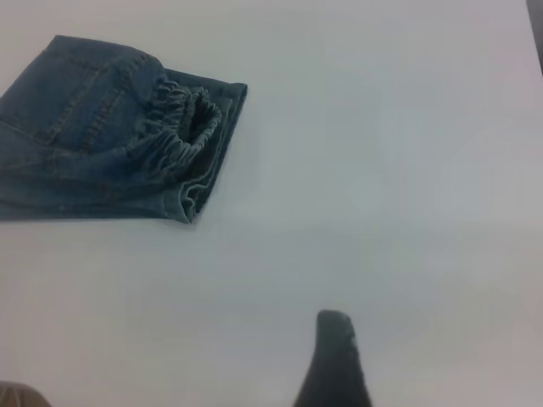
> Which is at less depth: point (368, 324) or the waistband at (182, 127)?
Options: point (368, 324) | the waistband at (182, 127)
point (368, 324)
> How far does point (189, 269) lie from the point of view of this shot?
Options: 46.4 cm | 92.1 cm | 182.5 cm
46.4 cm
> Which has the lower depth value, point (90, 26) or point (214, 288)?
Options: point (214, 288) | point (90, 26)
point (214, 288)
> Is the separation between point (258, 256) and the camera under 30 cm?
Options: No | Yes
No
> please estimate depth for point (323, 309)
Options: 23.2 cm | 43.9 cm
43.9 cm
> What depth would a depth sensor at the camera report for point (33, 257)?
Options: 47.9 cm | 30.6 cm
47.9 cm
